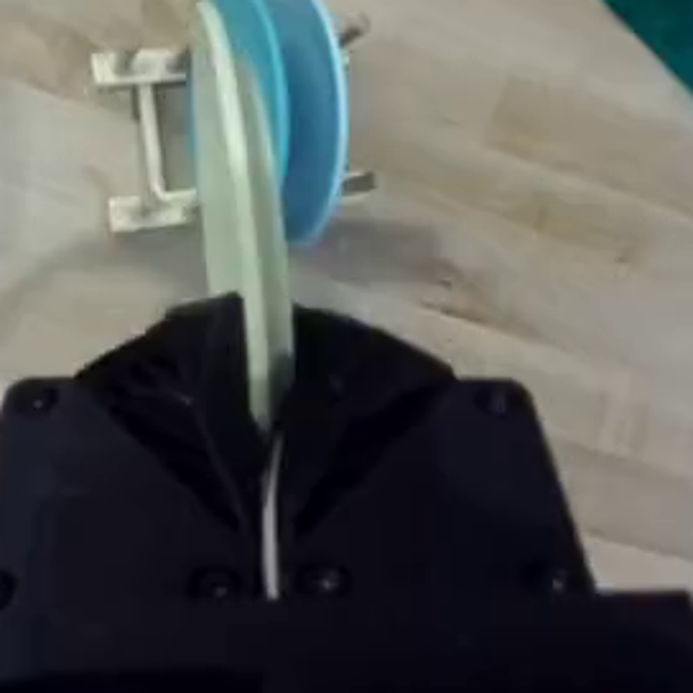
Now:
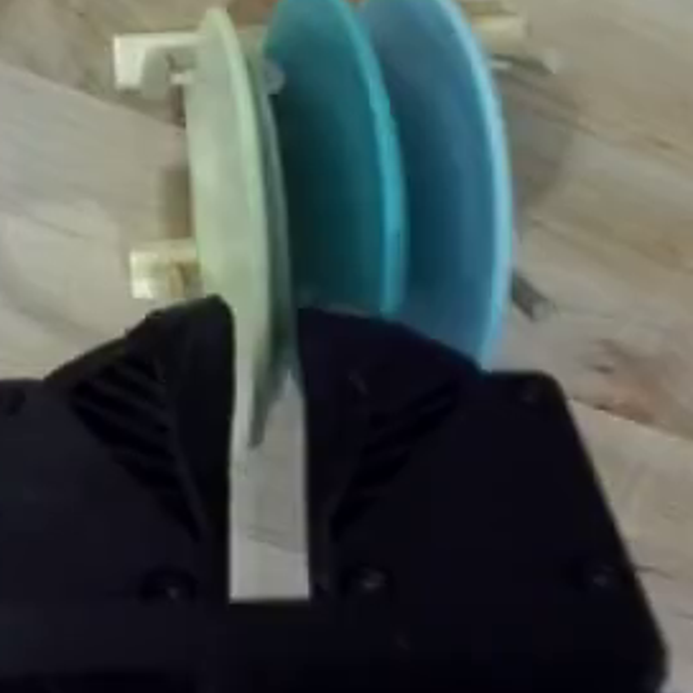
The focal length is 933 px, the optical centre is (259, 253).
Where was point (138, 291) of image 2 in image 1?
[116, 227]
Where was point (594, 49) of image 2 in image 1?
[396, 63]
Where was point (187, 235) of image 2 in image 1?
[146, 193]
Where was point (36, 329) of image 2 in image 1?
[42, 271]
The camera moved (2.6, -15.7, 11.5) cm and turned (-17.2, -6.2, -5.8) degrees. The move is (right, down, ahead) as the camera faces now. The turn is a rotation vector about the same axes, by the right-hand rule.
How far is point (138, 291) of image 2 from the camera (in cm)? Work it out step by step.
In image 1: (116, 227)
Lens distortion: small
Without the rotation = (116, 227) rotated by (17.2, 6.2, 5.8) degrees = (232, -73)
Disparity in y = -73 - 291 = -364 px
Pixels from centre = -73 - 253 = -326 px
Depth = (focal length · move down - pixels from centre · move ahead) / disparity = (933 · (-15.7) - (-326) · 11.5) / (-364) = (-14648.1 - (-3749)) / (-364) = -10899.1 / (-364) = 29.9 cm
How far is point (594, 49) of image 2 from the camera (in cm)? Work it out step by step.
In image 1: (396, 63)
Lens distortion: small
Without the rotation = (396, 63) rotated by (17.2, 6.2, 5.8) degrees = (561, -244)
Disparity in y = -244 - 49 = -293 px
Pixels from centre = -244 - 253 = -497 px
Depth = (focal length · move down - pixels from centre · move ahead) / disparity = (933 · (-15.7) - (-497) · 11.5) / (-293) = (-14648.1 - (-5715.5)) / (-293) = -8932.6 / (-293) = 30.5 cm
